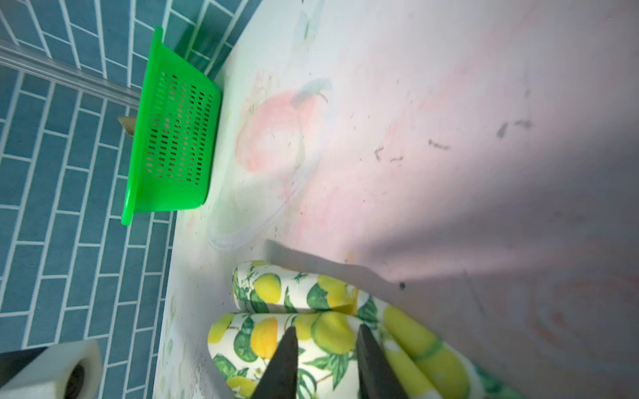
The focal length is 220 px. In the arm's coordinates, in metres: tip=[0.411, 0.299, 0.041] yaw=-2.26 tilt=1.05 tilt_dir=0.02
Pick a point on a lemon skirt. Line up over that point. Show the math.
Lemon skirt: pixel (283, 298)
Spot straight below the gripper: (328, 331)
Offset right in the picture ≈ -0.040 m
Offset up in the picture ≈ 0.009 m
Picture right, in the arm's axes = (cos(yaw), sin(yaw)) = (cos(-2.26), sin(-2.26)) = (-0.636, -0.772)
Picture up, in the arm's axes = (-sin(yaw), cos(yaw)) = (0.772, -0.636)
Move = offset right * picture right + offset up * picture up = -0.040 * (-0.636, -0.772) + 0.009 * (0.772, -0.636) = (0.032, 0.025) m
Target = tip + move = (0.411, 0.299) + (0.032, 0.025) = (0.443, 0.324) m
Distance to move = sqrt(0.032^2 + 0.025^2) = 0.041 m
Lined up before the move (within 0.02 m)? 0.041 >= 0.02, so no
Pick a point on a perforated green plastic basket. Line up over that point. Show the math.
Perforated green plastic basket: pixel (178, 112)
Spot straight below the gripper: (328, 331)
Offset right in the picture ≈ -0.268 m
Offset up in the picture ≈ 0.223 m
Picture right, in the arm's axes = (cos(yaw), sin(yaw)) = (cos(-2.26), sin(-2.26)) = (-0.636, -0.772)
Picture up, in the arm's axes = (-sin(yaw), cos(yaw)) = (0.772, -0.636)
Move = offset right * picture right + offset up * picture up = -0.268 * (-0.636, -0.772) + 0.223 * (0.772, -0.636) = (0.343, 0.065) m
Target = tip + move = (0.411, 0.299) + (0.343, 0.065) = (0.754, 0.364) m
Distance to move = sqrt(0.343^2 + 0.065^2) = 0.349 m
Lined up before the move (within 0.02 m)? 0.349 >= 0.02, so no
